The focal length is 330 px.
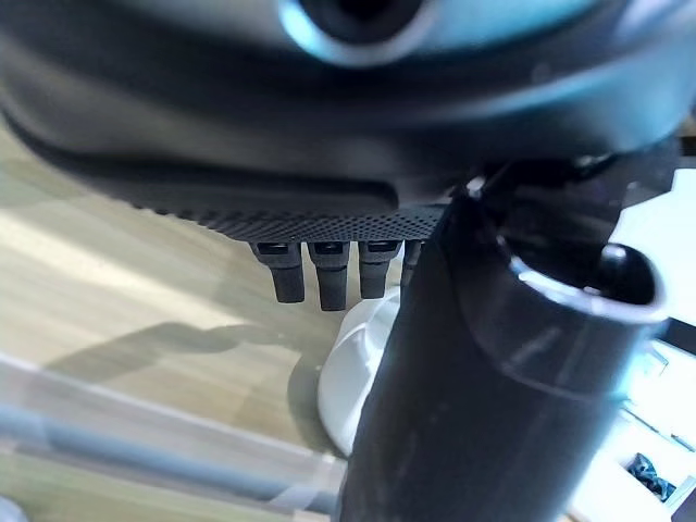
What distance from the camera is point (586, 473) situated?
0.066 metres

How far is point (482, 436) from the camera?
2.47 inches

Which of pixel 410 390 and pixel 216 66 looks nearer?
pixel 216 66

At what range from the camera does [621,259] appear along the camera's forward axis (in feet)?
0.202

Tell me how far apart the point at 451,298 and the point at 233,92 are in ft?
0.158

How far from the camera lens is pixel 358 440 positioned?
0.087 m

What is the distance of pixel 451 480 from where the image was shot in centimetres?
6.7

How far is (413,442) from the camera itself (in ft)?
0.226

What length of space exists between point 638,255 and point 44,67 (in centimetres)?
10.1

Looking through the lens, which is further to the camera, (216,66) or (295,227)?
(295,227)

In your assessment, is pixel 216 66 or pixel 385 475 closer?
pixel 216 66

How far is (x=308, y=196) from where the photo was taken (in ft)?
0.202

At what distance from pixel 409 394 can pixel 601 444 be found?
0.037m

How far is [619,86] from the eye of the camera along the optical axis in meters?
0.047

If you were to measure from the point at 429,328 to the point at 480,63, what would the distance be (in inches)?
1.75

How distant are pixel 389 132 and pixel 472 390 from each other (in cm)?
4.8

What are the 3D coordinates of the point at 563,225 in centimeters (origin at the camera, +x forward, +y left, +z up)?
(5.8, -3.5, 0.9)

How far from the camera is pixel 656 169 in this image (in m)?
0.058

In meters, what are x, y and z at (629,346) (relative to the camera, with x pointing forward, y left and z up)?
(0.055, -0.044, -0.012)

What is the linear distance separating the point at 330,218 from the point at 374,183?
21 mm

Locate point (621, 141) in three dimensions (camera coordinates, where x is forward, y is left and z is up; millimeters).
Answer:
(54, -42, 22)
